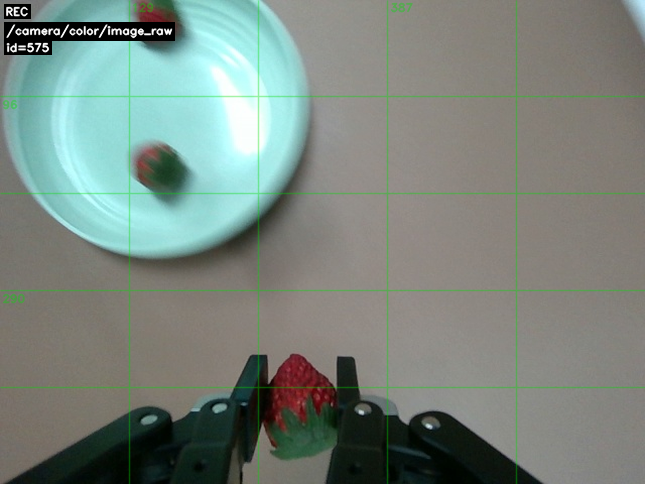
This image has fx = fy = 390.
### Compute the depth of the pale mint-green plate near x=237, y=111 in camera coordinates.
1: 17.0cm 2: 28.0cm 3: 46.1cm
2

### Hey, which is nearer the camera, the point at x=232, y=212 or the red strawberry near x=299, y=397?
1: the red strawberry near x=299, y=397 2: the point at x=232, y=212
1

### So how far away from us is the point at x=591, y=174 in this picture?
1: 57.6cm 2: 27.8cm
2

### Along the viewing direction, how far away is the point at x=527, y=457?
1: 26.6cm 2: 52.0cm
1

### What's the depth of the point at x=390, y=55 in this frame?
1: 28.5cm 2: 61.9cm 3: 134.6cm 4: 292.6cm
1

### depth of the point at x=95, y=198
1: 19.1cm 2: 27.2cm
2

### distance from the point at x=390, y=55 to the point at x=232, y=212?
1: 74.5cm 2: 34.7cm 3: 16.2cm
3

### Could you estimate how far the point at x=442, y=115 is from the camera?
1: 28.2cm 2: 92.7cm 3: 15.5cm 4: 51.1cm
1

